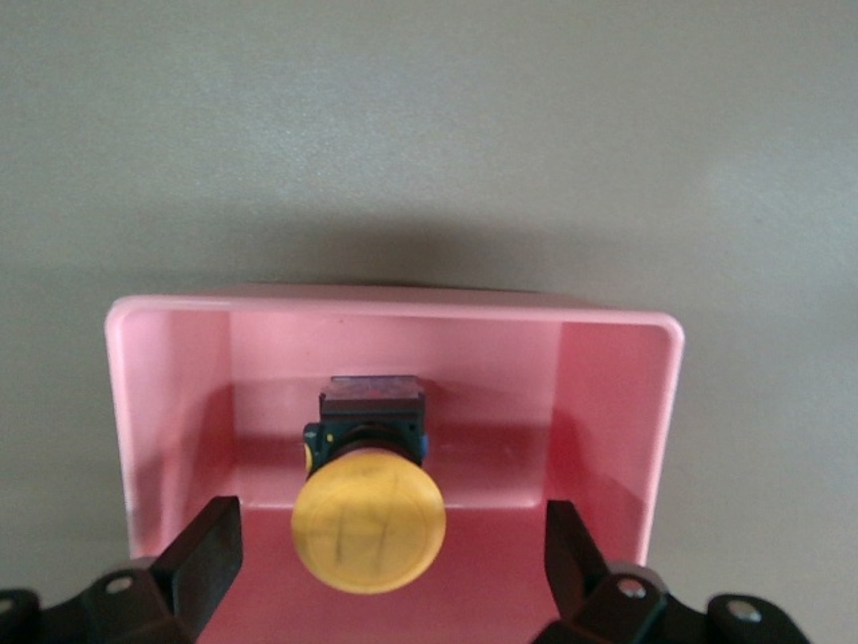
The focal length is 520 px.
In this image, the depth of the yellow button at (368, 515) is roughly 12.3 centimeters.
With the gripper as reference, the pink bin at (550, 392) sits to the right.
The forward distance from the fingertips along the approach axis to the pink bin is 4.9 centimeters.
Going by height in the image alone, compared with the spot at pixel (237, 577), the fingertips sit higher.
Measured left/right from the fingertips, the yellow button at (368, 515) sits 0.5 centimeters to the left.
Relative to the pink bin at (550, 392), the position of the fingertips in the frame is lower.
